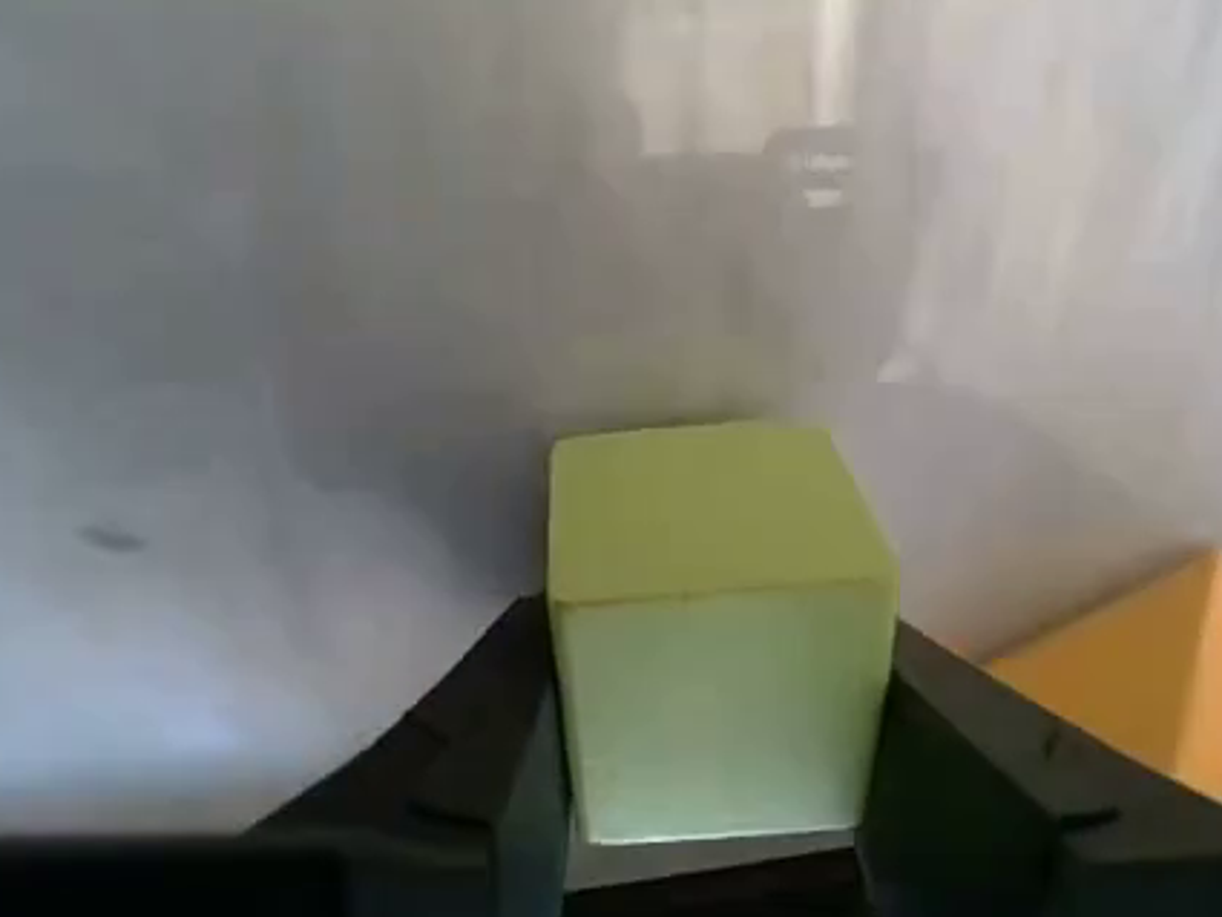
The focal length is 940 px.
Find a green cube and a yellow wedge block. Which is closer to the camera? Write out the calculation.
Green cube: pixel (723, 570), depth ~ 7.7 cm
Yellow wedge block: pixel (1137, 671), depth ~ 11.4 cm
Comparison: 7.7 < 11.4
Closer: green cube
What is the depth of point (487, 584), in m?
0.12
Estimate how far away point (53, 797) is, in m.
0.12
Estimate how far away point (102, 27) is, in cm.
8.2
